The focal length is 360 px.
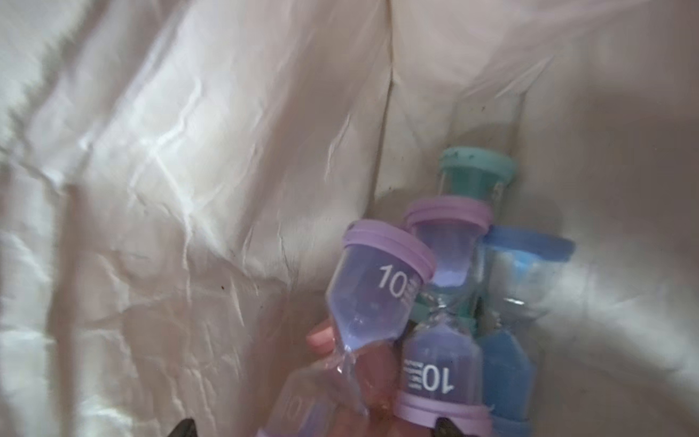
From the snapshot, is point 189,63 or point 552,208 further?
point 552,208

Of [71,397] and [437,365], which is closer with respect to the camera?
[71,397]

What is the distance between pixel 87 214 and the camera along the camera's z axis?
0.101 metres

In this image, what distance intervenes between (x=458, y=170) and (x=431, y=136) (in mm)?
39

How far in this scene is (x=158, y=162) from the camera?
11.0 centimetres

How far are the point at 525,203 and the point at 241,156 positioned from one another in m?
0.173

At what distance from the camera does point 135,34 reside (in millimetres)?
76

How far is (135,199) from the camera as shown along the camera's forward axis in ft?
0.371

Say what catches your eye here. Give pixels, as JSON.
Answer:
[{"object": "purple hourglass", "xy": [374, 292]}]

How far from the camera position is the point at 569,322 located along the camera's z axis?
20.3 cm

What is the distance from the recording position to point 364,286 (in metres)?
0.149

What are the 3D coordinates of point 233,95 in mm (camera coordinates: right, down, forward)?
(-37, -35, 110)

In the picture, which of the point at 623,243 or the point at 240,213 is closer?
the point at 240,213

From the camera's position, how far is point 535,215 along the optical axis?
0.224m

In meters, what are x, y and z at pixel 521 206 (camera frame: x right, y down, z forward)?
(0.101, -0.006, 0.229)

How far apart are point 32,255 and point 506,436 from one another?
0.213m

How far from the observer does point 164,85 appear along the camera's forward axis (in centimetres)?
9.1

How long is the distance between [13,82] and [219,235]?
91 millimetres
